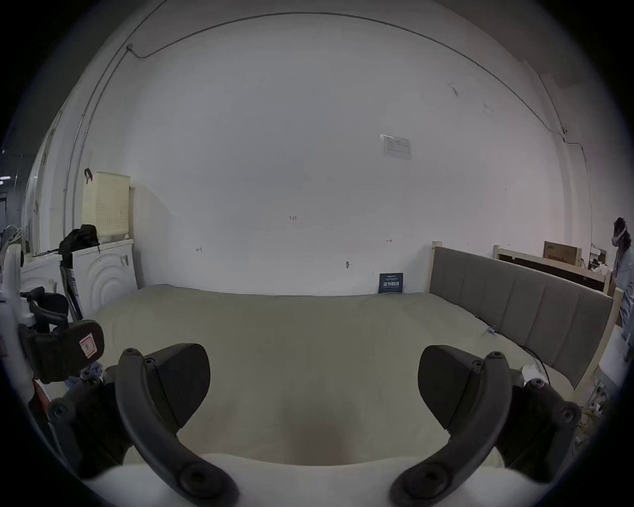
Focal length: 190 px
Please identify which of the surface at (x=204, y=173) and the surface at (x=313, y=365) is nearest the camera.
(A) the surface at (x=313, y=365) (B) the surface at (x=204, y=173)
(A)
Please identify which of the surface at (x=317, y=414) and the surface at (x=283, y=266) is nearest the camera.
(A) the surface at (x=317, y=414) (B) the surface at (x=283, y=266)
(A)
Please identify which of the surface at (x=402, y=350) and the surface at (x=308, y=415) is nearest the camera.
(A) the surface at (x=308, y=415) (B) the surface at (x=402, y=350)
(A)
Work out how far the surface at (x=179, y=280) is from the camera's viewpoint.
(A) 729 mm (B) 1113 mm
(B)
